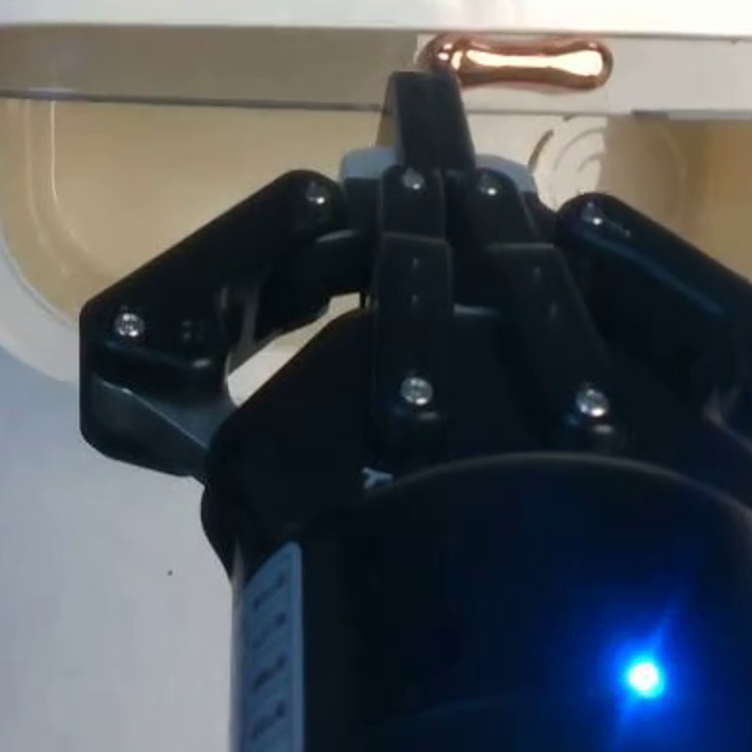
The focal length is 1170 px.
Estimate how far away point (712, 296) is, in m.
0.166
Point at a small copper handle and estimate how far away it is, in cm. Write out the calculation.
Position in the image: (520, 64)
Endpoints: (420, 61), (611, 64)
Span in the image = √((611 - 420)² + (64 - 61)²) = 191 px
Physical span ≈ 4.5 cm
Depth = focal length × physical span / span in the image = 1170 × 4.5 / 191 = 27.6 cm
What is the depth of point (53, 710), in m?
0.599
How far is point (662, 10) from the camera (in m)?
0.281
